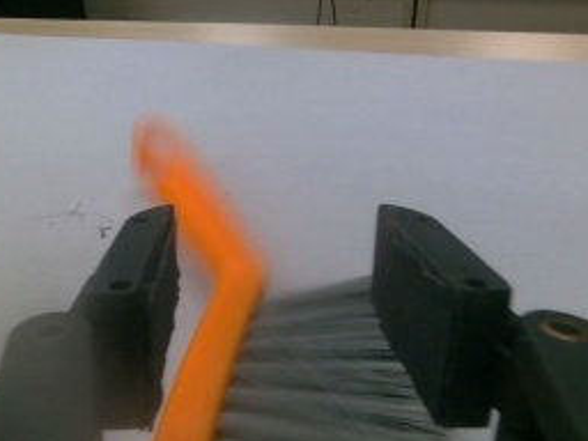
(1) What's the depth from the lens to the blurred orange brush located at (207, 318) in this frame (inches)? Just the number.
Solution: 7.2
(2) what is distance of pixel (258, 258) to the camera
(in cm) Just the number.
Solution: 21.3
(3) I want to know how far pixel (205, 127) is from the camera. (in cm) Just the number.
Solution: 30.0
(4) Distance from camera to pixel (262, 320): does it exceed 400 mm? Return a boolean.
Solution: False
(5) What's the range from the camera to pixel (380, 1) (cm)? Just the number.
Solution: 137.9
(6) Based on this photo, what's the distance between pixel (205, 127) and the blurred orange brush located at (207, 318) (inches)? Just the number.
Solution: 5.9
